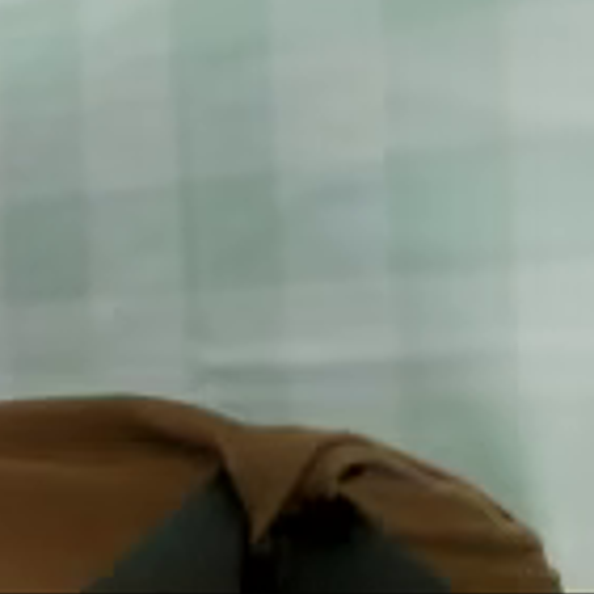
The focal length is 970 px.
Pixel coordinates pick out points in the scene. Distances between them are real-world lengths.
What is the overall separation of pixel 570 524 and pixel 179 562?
192 mm

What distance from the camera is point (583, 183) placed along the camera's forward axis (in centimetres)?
29.9

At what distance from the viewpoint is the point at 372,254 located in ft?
1.066

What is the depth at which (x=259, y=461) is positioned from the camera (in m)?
0.191

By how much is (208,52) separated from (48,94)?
0.071m

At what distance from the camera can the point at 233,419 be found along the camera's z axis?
34.3 cm

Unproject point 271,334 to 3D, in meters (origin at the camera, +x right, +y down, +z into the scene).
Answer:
(-0.009, 0.013, 0.340)

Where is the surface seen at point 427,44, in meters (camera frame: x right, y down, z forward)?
(0.043, -0.083, 0.317)

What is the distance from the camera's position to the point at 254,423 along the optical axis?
0.342m

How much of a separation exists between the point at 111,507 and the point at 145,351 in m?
0.064

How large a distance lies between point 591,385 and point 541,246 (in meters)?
0.045

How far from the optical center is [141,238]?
0.359 m

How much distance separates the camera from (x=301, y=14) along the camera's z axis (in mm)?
333

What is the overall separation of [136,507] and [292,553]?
0.169 meters

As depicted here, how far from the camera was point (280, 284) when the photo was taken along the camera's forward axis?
33.9cm

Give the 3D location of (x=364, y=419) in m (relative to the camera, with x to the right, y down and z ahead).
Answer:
(0.023, 0.041, 0.326)

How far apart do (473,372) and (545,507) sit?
0.152 feet

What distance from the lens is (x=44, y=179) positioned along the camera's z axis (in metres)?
0.375
